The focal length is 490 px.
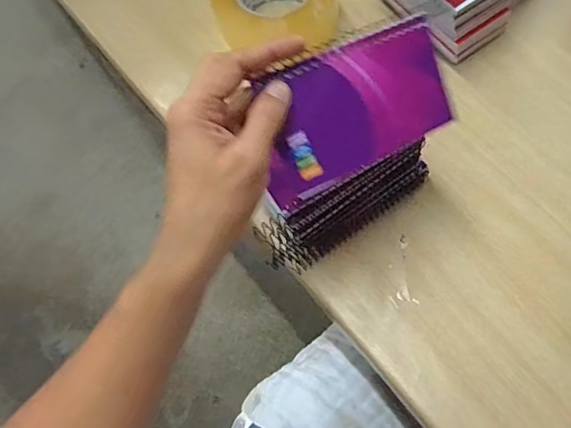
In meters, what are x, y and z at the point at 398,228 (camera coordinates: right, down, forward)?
(0.106, 0.014, 0.450)

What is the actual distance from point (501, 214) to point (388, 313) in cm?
14.4

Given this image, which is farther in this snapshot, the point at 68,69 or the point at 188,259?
the point at 68,69

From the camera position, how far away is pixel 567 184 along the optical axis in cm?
44.0

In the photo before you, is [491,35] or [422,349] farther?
[491,35]

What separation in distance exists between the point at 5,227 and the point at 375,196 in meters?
1.601

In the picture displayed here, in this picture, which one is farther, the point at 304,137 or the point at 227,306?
the point at 227,306

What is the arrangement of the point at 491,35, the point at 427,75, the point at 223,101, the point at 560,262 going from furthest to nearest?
the point at 491,35, the point at 560,262, the point at 427,75, the point at 223,101

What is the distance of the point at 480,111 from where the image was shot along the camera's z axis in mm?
477

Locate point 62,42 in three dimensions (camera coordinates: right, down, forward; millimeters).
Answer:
(-765, -612, 1870)

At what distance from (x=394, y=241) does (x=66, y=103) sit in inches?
64.66

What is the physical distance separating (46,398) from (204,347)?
108.1 cm

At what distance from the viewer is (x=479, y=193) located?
449 millimetres

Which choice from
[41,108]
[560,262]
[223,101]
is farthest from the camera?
[41,108]

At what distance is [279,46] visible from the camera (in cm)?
28.7

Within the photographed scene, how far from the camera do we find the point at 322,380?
0.567 m

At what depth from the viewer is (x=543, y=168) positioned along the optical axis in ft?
1.474

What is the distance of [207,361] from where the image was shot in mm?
1377

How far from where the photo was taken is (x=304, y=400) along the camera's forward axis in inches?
21.90

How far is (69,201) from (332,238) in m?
1.480

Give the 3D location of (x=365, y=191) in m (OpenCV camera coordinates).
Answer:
(0.067, -0.018, 0.404)

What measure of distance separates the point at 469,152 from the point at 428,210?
0.245 feet

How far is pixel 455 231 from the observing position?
17.41 inches
